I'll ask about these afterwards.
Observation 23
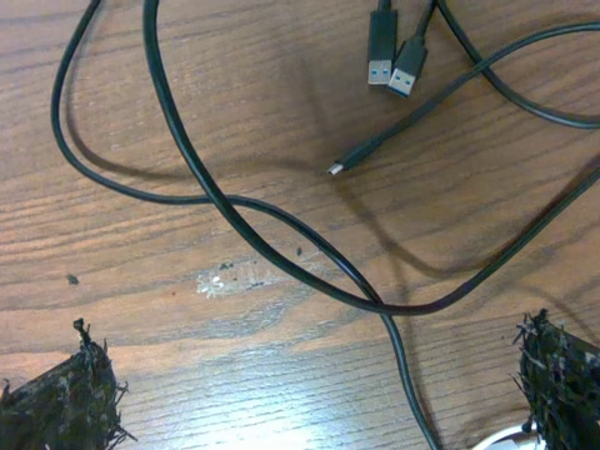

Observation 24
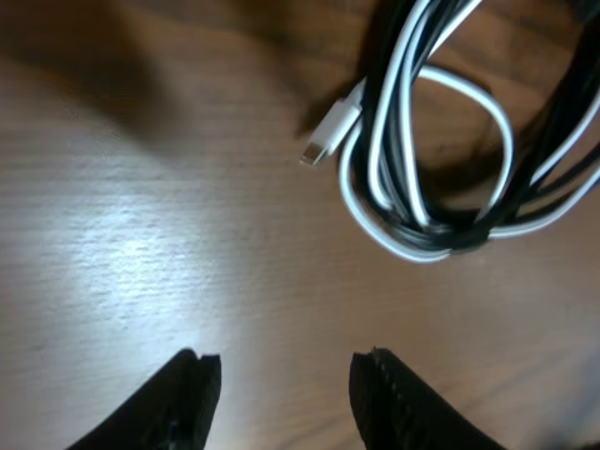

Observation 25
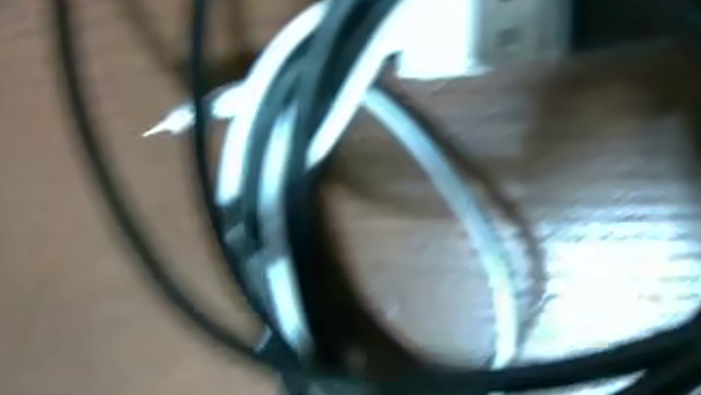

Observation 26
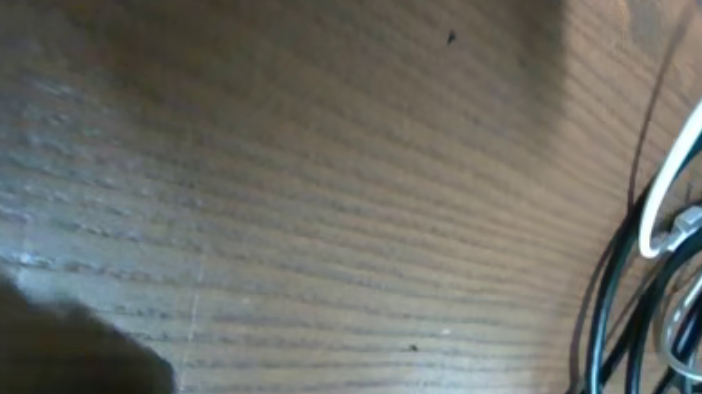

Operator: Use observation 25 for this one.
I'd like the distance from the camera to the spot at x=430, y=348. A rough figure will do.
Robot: 149 mm
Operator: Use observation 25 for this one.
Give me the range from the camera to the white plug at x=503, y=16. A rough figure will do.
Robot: 102 mm
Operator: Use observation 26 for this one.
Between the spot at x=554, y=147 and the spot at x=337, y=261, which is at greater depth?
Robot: the spot at x=554, y=147
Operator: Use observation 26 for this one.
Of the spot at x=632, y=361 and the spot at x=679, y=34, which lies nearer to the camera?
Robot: the spot at x=679, y=34
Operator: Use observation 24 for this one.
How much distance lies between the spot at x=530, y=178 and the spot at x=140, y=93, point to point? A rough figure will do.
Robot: 159 mm
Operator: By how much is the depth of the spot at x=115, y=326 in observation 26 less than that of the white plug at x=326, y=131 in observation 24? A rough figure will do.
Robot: 42 mm
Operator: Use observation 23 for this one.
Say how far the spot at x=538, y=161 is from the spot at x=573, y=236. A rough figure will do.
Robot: 43 mm
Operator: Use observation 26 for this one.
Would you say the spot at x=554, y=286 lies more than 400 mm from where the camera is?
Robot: no
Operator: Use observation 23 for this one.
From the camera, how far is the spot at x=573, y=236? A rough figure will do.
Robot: 207 mm
